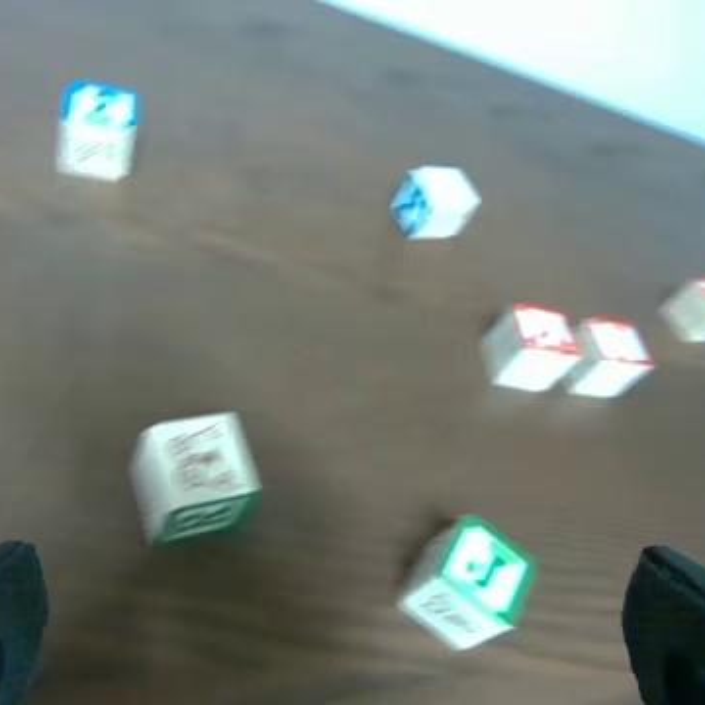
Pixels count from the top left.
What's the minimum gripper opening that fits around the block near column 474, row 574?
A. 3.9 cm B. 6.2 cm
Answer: A
